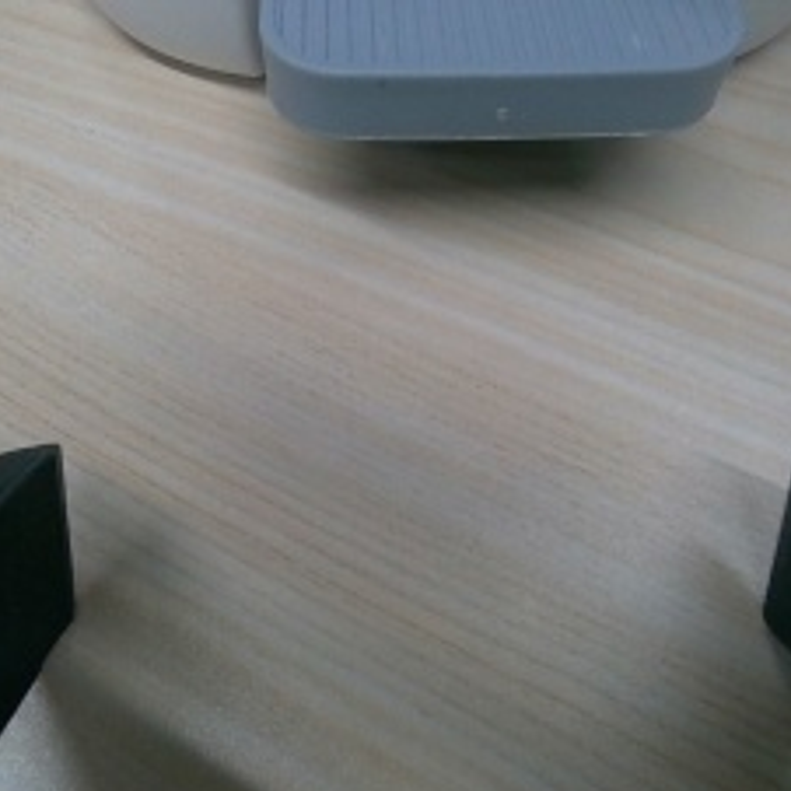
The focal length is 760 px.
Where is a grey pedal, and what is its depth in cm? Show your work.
Location: (386, 68)
Edges: (267, 70), (726, 70)
Span in the image = 726 - 267 = 459 px
Physical span ≈ 6.1 cm
Depth = focal length * physical span / span in the image = 760 * 6.1 / 459 = 10.1 cm
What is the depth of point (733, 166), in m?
0.136
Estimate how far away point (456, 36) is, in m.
0.102
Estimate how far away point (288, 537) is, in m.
0.104
